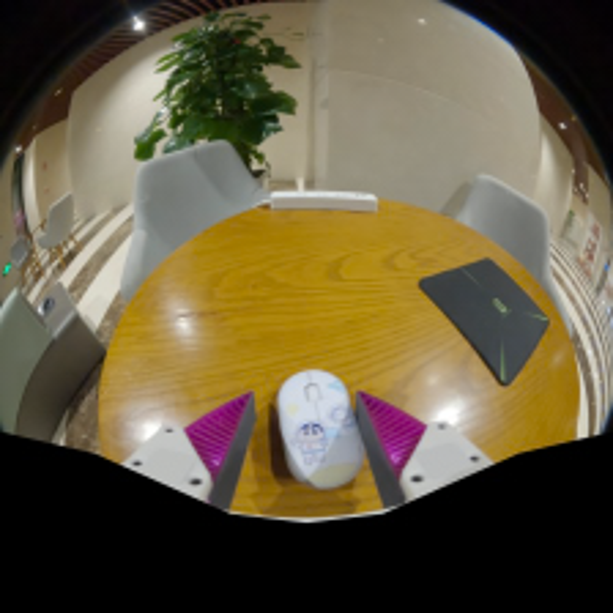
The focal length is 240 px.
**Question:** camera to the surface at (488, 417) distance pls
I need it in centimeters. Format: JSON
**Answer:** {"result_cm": 17.3}

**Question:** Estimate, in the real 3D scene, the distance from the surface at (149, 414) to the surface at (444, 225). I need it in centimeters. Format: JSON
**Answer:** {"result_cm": 64.2}

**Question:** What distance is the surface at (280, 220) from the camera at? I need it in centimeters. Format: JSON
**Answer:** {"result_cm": 45.0}

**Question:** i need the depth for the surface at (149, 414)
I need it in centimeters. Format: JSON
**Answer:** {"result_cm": 17.9}

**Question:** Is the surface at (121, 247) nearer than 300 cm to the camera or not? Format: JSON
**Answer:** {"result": true}

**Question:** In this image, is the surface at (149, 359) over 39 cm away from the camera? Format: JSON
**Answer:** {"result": false}

